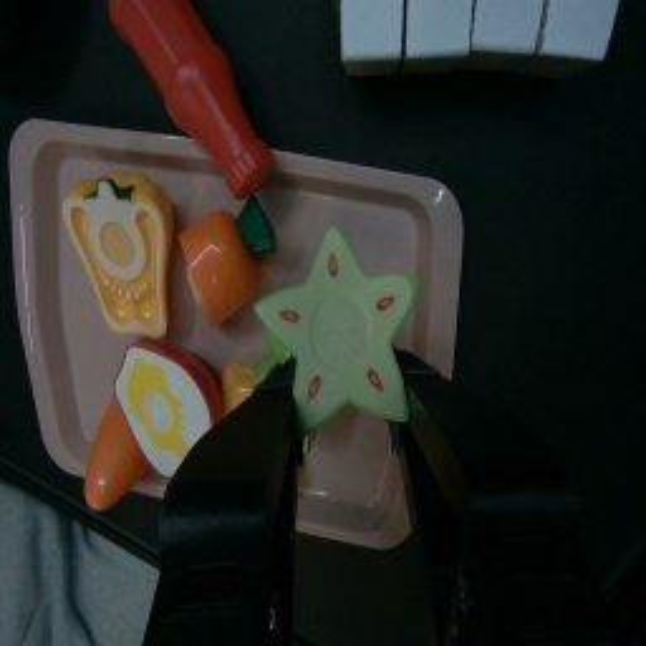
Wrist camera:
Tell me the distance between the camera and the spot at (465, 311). It's about 17.5 centimeters away.
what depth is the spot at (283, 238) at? Close to 17.7 centimeters.
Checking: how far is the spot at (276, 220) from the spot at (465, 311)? ~8.9 centimeters
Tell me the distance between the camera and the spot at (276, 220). I'd estimate 17.6 centimeters.
